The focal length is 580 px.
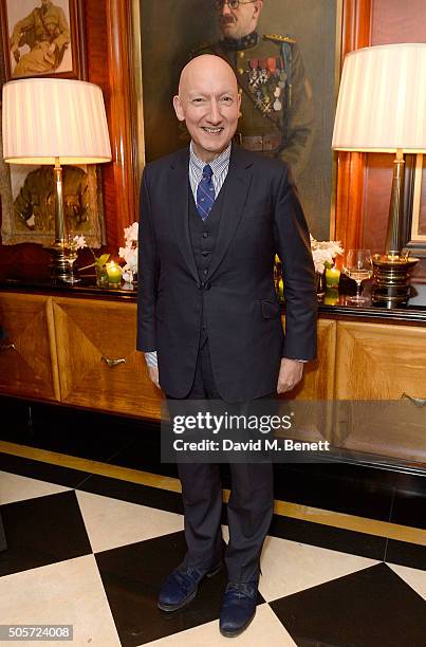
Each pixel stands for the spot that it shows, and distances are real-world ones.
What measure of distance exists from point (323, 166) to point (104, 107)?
1.03 metres

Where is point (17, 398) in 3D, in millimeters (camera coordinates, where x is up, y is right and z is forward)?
(-373, -979, 2898)

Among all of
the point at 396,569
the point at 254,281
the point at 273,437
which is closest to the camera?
the point at 254,281

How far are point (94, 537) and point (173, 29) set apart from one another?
7.02 feet

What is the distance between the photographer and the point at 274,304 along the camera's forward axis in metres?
1.66

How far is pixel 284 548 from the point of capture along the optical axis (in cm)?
204

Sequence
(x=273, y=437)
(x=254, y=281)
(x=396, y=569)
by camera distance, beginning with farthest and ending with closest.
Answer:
(x=273, y=437) → (x=396, y=569) → (x=254, y=281)

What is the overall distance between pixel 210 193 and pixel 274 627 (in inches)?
49.4

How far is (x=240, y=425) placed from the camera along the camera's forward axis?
1.77 meters

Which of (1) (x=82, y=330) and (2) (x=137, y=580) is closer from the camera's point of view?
(2) (x=137, y=580)

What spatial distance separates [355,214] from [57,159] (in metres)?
1.35

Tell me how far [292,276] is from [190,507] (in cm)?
81

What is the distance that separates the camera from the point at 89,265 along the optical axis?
9.70ft

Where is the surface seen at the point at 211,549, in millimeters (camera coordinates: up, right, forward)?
(-730, -3, 1872)

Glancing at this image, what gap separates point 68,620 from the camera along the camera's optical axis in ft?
5.67

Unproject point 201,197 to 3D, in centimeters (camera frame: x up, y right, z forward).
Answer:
(35, -3, 161)

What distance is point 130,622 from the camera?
1716mm

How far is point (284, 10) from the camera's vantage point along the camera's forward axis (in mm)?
2344

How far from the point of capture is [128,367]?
2553mm

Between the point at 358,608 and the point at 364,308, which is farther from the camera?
the point at 364,308

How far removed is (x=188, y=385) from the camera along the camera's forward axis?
5.48 ft

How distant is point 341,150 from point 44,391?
174 cm
